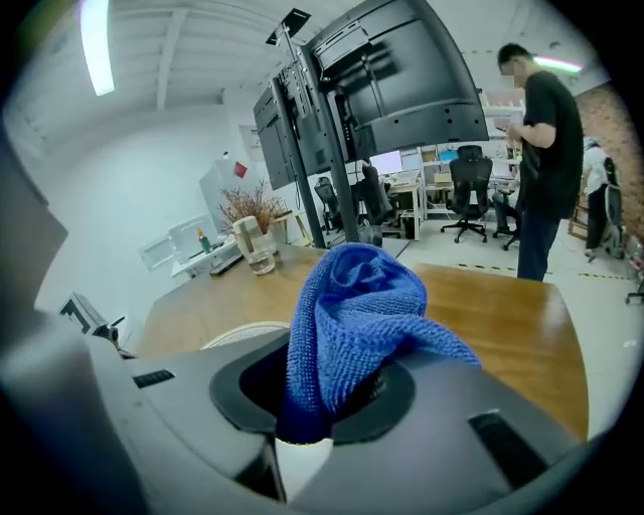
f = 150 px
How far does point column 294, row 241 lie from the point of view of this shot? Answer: 223.7 cm
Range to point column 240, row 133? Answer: 161.7 cm
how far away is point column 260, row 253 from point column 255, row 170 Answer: 160.0 cm
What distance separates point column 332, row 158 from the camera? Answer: 45.3 cm
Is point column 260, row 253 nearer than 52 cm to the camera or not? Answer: Yes
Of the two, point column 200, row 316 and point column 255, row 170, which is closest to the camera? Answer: Point column 200, row 316
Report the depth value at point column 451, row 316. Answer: 15.6 cm
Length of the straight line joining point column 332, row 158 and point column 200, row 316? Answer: 59.5 cm
